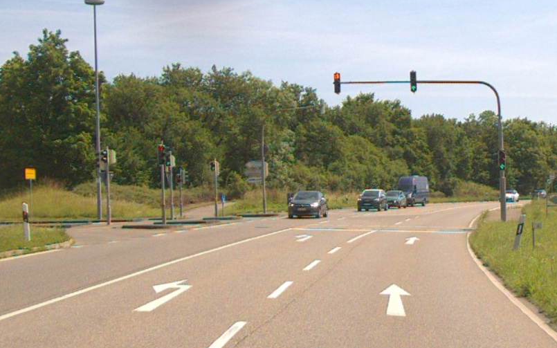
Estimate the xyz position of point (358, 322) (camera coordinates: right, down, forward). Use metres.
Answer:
(0.95, 1.69, 13.26)

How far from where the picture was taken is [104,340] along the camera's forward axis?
456 inches

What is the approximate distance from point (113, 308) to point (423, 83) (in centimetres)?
3499

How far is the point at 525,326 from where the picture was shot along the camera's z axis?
1303 centimetres

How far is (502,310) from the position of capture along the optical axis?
14.8m

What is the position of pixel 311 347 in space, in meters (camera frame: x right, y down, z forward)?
(0.33, 1.64, 11.10)

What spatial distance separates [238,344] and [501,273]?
36.9 ft

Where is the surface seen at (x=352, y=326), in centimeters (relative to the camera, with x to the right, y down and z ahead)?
(85, 168, 1285)

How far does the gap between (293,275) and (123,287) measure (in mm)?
4058

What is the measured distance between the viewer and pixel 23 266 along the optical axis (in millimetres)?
23195

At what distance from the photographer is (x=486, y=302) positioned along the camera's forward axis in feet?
52.2

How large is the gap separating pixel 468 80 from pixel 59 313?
35.9m

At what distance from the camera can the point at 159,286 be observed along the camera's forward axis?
18299mm

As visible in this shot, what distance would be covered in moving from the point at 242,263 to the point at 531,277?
7672 millimetres

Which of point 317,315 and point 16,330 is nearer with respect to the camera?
point 16,330

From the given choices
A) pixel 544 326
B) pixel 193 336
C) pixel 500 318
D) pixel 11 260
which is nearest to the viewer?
pixel 193 336

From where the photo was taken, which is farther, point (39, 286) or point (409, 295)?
point (39, 286)

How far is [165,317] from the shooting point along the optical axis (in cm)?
1393

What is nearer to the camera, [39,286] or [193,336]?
[193,336]

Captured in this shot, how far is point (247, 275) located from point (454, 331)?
8.67 meters

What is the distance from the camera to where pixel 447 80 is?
158 feet

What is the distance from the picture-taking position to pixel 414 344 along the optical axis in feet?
37.4

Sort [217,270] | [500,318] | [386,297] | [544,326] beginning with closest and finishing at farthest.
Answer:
[544,326], [500,318], [386,297], [217,270]
